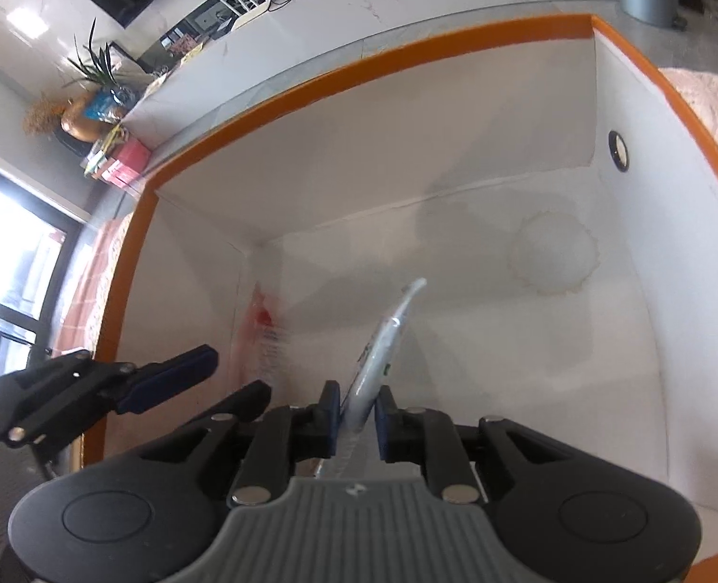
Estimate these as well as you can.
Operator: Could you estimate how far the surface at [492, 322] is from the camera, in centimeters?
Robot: 18.4 centimeters or so.
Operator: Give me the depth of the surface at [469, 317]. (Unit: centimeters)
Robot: 19.0 centimeters or so.
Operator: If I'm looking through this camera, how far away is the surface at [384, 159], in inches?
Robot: Maybe 7.9 inches.
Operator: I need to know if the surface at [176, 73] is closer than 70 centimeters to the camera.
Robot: No
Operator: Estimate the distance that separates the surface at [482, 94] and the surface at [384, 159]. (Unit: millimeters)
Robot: Somewhere around 71 millimeters.
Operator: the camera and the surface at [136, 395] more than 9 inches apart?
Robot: No
